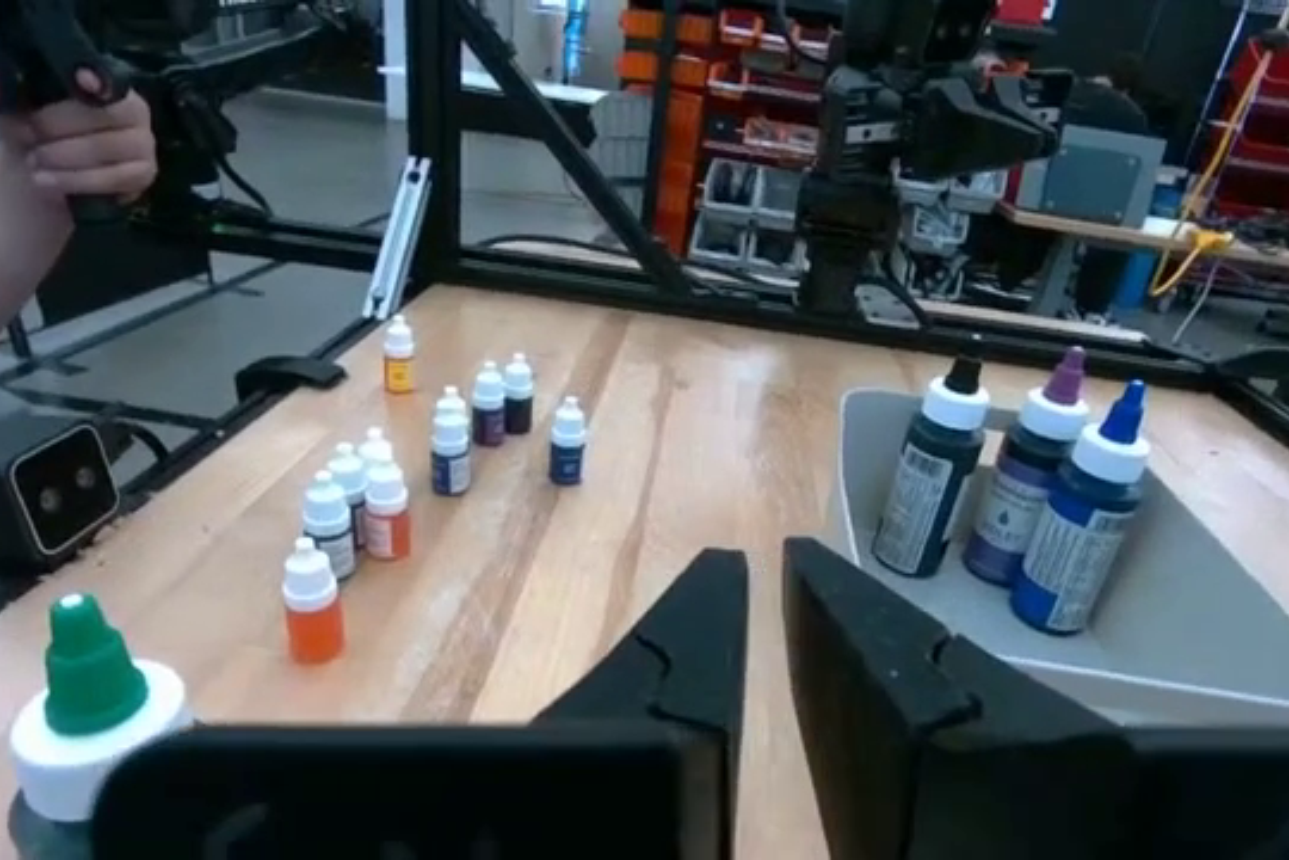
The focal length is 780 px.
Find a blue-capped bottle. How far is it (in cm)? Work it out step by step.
Pixel: (1096, 493)
Endpoints: (1040, 630), (1142, 385)
Size in the image = √((1142 - 1040)² + (630 - 385)²) = 265 px
Real size ≈ 11.7 cm
Distance = focal length × real size / size in the image = 780 × 11.7 / 265 = 34.4 cm
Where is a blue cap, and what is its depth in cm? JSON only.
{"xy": [1123, 426], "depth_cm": 31.5}
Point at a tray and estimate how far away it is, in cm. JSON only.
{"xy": [1192, 655], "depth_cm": 28.8}
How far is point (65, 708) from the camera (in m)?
0.139
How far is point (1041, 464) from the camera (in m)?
0.352
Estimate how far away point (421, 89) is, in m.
0.626
